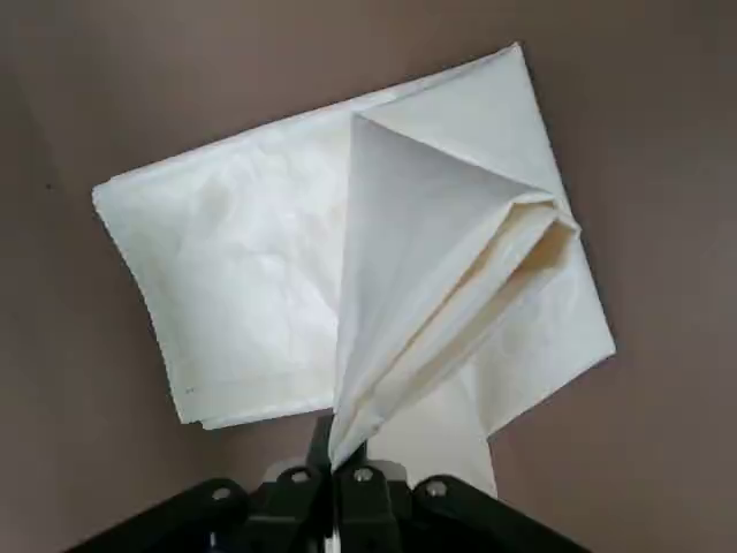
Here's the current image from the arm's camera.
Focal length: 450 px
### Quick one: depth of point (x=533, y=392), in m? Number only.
0.372

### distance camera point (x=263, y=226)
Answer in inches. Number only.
14.8

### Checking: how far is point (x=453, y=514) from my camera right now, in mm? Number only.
93

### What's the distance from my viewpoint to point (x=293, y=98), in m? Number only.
0.362

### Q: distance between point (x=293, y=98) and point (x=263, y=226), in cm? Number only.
10.7

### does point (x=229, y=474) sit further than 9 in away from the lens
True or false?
true

